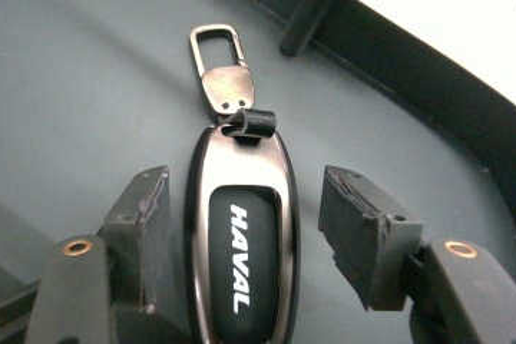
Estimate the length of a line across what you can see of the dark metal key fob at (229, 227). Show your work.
True span ~ 3.2 cm
Endpoints: (193, 230), (296, 223)
Span in pixels = sqrt((296 - 193)**2 + (230 - 223)**2) = 103 px
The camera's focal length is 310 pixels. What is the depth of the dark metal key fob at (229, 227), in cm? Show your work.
Depth = focal length * true span / span in pixels = 310 * 3.2 / 103 = 9.6 cm
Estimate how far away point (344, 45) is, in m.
0.137
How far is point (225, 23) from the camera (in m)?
0.141
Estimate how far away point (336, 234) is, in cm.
8.9
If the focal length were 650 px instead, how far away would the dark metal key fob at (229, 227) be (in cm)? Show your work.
Depth = focal length * true span / span in pixels = 650 * 3.2 / 103 = 20.2 cm
